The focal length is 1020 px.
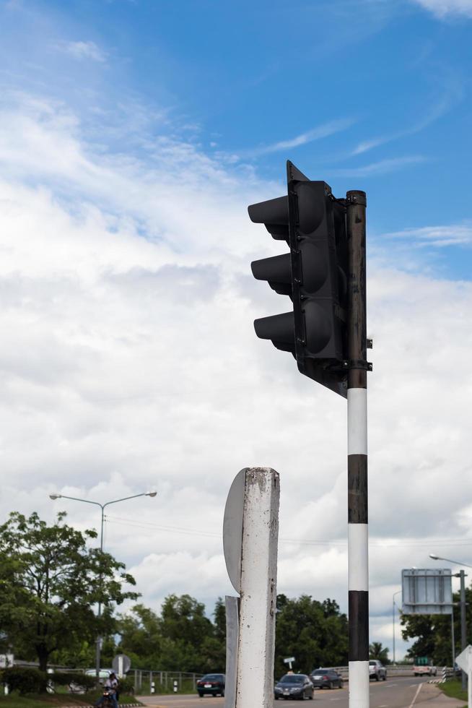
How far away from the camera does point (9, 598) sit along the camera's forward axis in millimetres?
39594

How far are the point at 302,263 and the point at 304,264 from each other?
0.01 metres

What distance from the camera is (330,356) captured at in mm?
5363

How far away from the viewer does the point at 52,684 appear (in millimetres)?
44344

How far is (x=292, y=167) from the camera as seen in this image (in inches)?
218

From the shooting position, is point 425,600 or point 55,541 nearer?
point 425,600

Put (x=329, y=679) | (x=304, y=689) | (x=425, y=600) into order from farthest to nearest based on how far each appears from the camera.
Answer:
(x=329, y=679) → (x=304, y=689) → (x=425, y=600)

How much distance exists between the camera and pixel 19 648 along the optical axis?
42469mm

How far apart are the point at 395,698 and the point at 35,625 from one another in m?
17.7

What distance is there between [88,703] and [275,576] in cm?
4150

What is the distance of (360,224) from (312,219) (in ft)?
1.37

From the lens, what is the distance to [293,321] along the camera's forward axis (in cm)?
547

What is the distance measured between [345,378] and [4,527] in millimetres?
40157

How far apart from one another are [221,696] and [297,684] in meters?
4.45

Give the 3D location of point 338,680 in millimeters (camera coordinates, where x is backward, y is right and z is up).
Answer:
(-71938, 7202, -22980)

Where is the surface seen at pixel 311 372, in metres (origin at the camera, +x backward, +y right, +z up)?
(-5.50, 0.41, -0.10)

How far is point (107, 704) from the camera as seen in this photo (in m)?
33.8

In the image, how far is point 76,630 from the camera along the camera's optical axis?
4206cm

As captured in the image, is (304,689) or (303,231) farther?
(304,689)

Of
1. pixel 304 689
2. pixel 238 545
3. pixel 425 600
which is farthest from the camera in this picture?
pixel 304 689

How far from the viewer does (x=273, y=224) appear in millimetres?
5684

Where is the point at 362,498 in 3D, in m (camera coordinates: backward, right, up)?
(-5.38, 0.67, -0.76)
